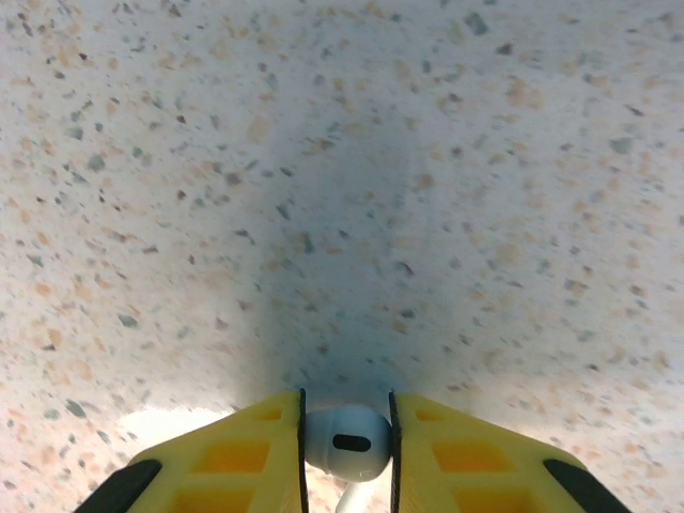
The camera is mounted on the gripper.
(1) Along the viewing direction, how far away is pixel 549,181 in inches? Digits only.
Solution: 3.5
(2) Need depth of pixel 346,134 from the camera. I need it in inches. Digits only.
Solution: 3.4
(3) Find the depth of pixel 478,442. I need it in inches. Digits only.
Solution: 2.7
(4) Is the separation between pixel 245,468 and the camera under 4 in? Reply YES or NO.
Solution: YES
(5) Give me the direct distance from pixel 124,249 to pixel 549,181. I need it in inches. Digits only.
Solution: 3.7
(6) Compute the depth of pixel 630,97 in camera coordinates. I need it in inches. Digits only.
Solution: 3.4
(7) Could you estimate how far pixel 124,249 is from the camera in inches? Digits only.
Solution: 3.6
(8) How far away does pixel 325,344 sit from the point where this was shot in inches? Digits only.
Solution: 3.8
